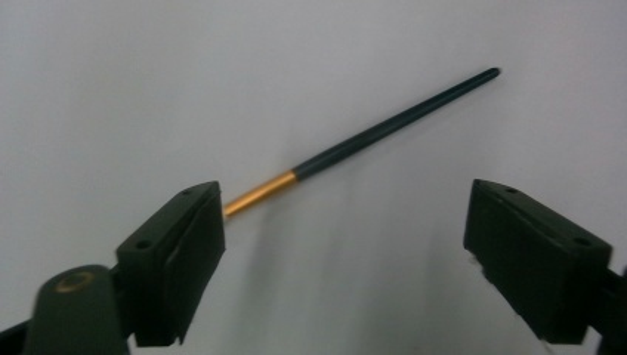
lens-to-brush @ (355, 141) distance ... 5.9 in.
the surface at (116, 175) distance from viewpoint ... 6.0 in.
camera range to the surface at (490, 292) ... 6.0 in.
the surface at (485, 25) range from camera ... 6.2 in.
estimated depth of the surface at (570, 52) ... 6.2 in.
